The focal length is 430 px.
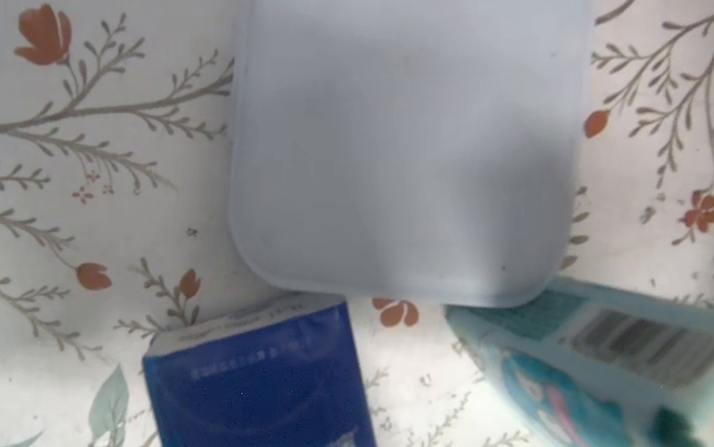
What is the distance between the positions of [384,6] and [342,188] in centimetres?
4.1

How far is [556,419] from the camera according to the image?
0.109 meters

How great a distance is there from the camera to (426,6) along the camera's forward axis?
110 mm

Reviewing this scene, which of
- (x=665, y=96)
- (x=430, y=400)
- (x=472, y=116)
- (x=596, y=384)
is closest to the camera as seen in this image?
(x=596, y=384)

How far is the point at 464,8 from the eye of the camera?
11.3 centimetres

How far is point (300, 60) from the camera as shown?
0.333 feet

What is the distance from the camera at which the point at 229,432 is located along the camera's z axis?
0.098m

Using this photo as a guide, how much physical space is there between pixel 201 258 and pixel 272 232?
0.034 m

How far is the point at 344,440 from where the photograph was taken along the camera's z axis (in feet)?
0.350

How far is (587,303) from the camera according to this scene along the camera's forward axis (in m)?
0.111

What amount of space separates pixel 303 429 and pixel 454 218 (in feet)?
0.199

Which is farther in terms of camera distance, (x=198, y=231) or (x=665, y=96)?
(x=665, y=96)

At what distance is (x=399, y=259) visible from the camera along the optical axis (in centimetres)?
11.0

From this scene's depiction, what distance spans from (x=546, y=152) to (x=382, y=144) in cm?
4.2

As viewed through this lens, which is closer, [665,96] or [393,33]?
[393,33]

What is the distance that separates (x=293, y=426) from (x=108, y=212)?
2.96 inches

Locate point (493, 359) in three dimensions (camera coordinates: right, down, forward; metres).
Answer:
(0.035, 0.034, 0.125)

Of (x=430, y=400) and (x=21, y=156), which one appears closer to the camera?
(x=21, y=156)

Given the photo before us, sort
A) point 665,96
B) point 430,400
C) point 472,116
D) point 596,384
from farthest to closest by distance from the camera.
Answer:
point 665,96 → point 430,400 → point 472,116 → point 596,384

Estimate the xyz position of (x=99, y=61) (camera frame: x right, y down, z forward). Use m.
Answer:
(-0.073, -0.044, 0.113)

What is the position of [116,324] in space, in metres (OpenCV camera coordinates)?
(-0.070, 0.028, 0.115)

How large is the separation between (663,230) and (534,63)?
85 millimetres

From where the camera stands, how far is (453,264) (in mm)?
114
